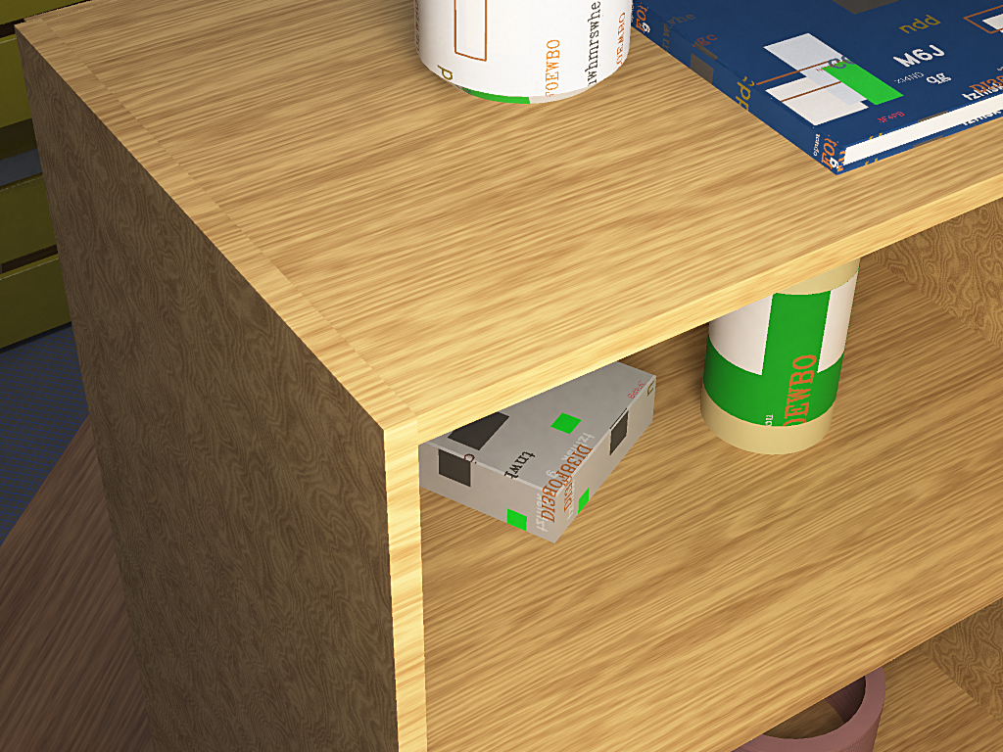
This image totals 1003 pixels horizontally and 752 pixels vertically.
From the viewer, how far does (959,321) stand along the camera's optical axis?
2.442 feet

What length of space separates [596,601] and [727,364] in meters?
0.11

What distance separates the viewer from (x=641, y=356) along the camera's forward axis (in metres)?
0.72

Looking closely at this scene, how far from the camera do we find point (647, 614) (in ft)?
2.00

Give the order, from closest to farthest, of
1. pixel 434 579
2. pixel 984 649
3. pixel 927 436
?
pixel 434 579
pixel 927 436
pixel 984 649

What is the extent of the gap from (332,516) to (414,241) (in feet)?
0.25

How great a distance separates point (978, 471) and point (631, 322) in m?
0.30

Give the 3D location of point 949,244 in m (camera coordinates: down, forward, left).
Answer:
(-0.057, 0.734, -0.194)

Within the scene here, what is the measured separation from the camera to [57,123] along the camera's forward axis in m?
0.53

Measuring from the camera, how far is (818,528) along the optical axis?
2.114 ft

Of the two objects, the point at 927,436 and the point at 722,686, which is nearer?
the point at 722,686

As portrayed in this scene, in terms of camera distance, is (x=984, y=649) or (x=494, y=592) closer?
(x=494, y=592)

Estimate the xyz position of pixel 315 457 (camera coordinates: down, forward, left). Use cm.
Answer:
(2.1, 43.4, 4.8)

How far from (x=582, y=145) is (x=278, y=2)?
0.420ft

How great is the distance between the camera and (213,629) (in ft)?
1.94

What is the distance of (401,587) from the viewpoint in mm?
422

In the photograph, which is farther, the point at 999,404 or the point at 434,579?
the point at 999,404

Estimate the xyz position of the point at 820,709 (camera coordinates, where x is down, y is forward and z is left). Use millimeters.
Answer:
(163, 828, -156)

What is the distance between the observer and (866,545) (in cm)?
63.7

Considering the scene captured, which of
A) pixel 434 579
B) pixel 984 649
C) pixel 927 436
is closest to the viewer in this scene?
pixel 434 579

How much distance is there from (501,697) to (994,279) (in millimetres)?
293

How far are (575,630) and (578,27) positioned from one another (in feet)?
0.74

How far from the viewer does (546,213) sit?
17.95 inches
